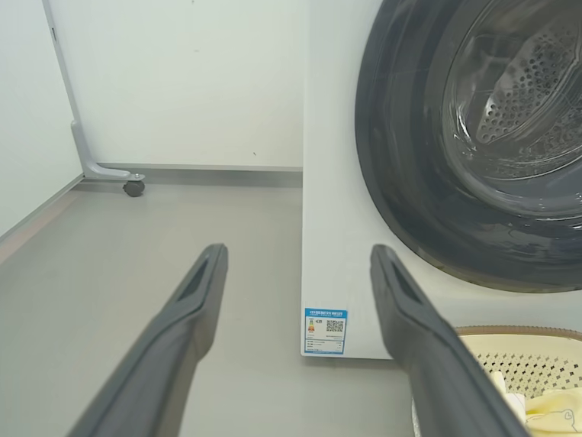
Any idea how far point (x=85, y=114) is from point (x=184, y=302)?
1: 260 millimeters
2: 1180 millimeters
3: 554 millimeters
2
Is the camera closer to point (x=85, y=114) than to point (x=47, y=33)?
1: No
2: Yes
1
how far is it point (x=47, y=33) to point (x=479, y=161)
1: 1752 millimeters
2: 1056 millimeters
2
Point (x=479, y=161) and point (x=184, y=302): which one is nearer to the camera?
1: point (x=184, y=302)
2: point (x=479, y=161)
1
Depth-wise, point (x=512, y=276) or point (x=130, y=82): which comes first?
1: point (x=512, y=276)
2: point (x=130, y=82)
1
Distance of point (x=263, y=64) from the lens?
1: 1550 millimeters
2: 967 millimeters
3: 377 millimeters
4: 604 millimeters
2
